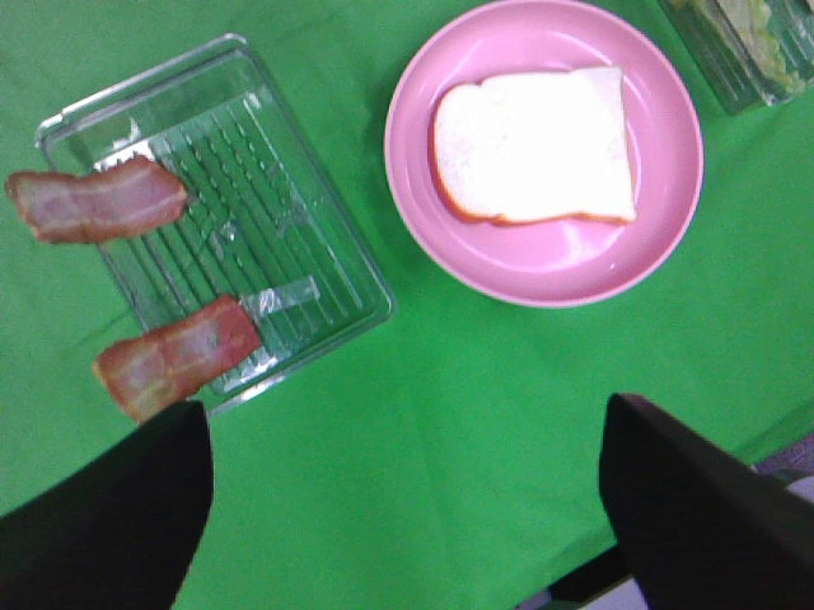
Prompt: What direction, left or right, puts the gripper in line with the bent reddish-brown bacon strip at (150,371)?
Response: Left.

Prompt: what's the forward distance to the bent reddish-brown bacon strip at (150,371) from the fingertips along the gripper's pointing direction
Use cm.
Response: 19.1 centimeters.

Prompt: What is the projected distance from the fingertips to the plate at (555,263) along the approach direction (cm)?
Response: 30.0 centimeters.

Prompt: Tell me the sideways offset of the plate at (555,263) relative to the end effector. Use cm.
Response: Right 10.7 centimeters.

